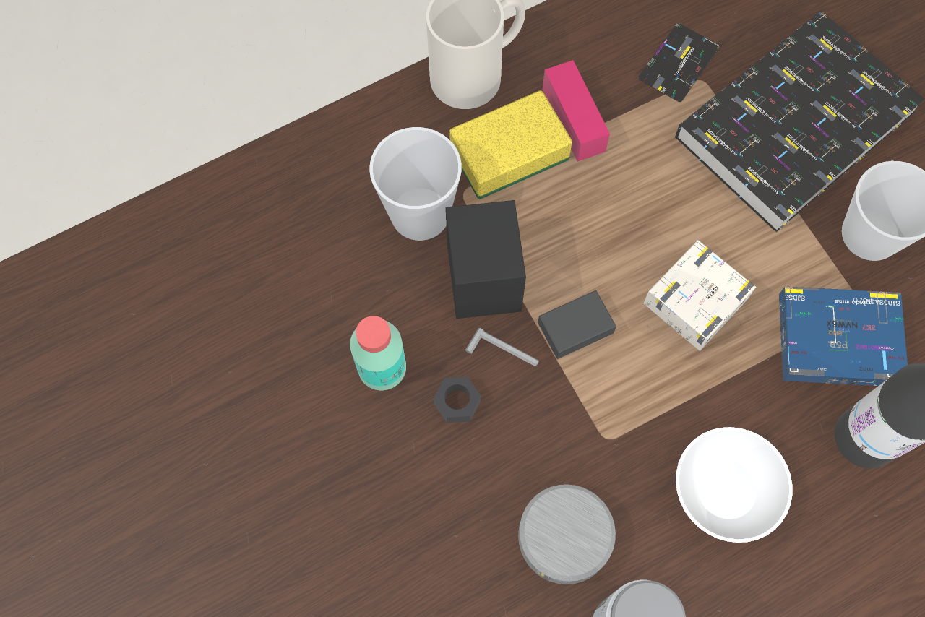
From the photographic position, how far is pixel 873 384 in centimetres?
100.7

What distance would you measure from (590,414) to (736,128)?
0.33 metres

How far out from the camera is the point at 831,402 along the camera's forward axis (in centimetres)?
100.7

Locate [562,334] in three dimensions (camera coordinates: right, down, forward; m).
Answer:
(0.096, 0.025, 1.006)

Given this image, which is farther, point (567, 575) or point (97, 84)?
point (97, 84)

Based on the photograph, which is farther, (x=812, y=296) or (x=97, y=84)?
(x=97, y=84)

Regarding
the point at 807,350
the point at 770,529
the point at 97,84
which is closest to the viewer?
the point at 770,529

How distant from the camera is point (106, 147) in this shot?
209.5cm

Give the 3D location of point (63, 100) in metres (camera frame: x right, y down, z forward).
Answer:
(-0.806, -0.422, 2.133)

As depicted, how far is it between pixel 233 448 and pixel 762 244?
21.97 inches

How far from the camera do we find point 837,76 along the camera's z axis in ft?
3.61

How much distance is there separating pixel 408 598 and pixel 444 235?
0.36 m

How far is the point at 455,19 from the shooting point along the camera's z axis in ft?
3.59

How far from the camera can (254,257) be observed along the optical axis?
3.488ft

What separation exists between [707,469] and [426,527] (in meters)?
0.27

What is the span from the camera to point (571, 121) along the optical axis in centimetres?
107.1

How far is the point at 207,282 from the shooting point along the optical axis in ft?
3.46

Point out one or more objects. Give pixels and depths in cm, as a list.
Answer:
- cup [416,180]: 107.2 cm
- nut [452,386]: 99.9 cm
